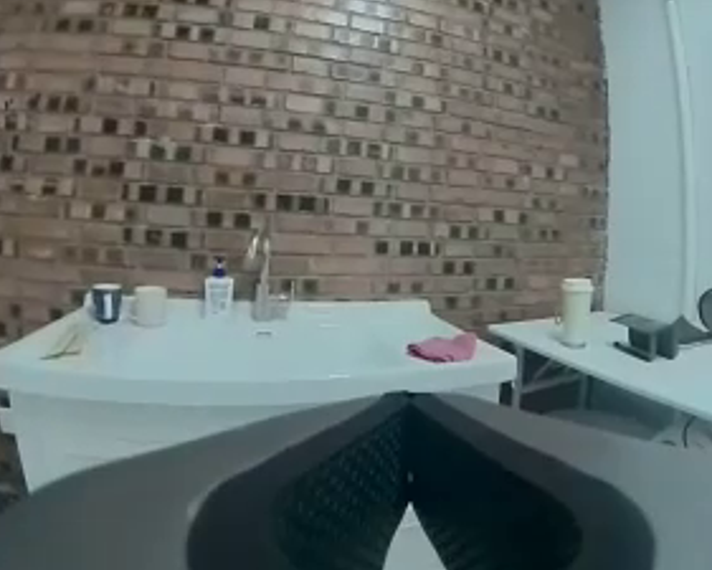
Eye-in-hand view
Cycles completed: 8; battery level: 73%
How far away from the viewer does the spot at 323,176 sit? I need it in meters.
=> 1.121 metres
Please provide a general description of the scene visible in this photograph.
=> A white sink unit with a metal faucet stands against a brick-patterned wall, with two cups, a pump bottle and a pink cloth resting on it. To the right, a white table holds a tall cream-coloured container and a dark object. The dark jaws of a gripper occupy the foreground.
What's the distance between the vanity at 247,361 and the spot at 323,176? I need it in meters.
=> 0.601 metres
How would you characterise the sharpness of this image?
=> Somewhat soft and blurry
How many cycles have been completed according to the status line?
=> 8 cycles
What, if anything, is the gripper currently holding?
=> Nothing
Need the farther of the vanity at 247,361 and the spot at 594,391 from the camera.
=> the spot at 594,391
